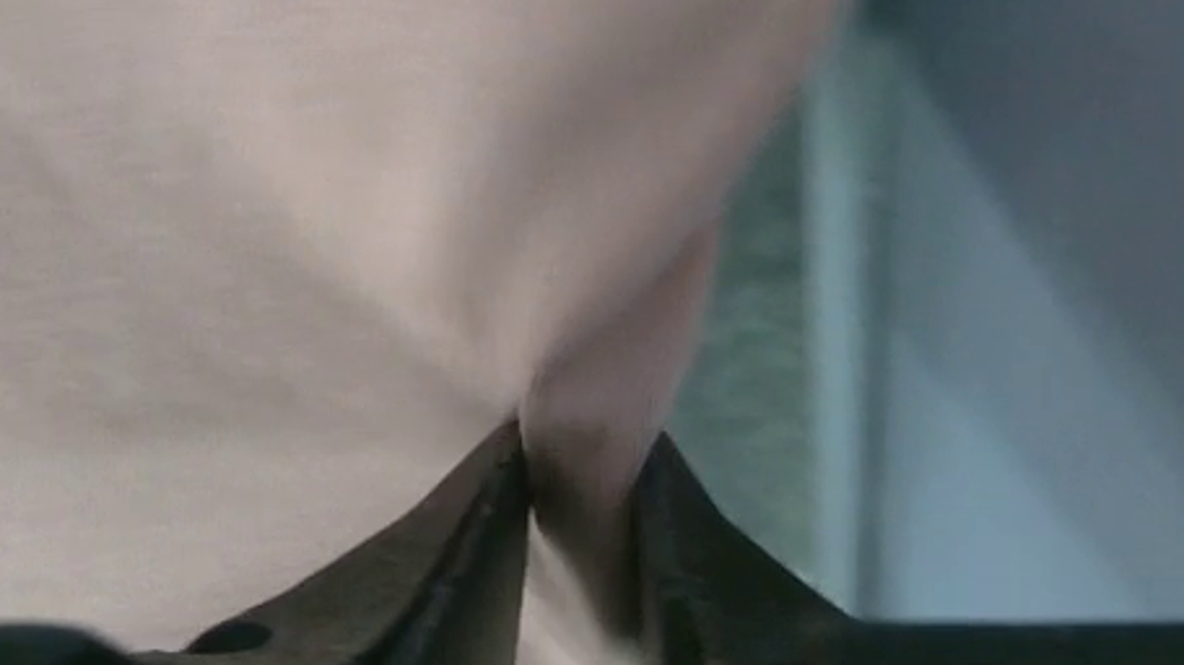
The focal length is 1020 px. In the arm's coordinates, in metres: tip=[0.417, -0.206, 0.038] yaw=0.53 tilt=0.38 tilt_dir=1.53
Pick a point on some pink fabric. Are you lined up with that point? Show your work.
Pink fabric: at (273, 87)
Where the gripper would land: (578, 448)
Gap right in the image ~ -0.036 m
Gap up in the image ~ 0.050 m
Image right, in the arm's axes = (cos(yaw), sin(yaw)) = (cos(0.53), sin(0.53)) = (0.863, 0.506)
Image up, in the arm's axes = (-sin(yaw), cos(yaw)) = (-0.506, 0.863)
Move = gap right * image right + gap up * image up = -0.036 * (0.863, 0.506) + 0.050 * (-0.506, 0.863) = (-0.056, 0.025) m
New position = tip + move = (0.417, -0.206) + (-0.056, 0.025) = (0.361, -0.181) m
Distance to move = sqrt((-0.056)**2 + 0.025**2) = 0.061 m
Lined up (within 0.02 m)? 0.061 >= 0.02, so no
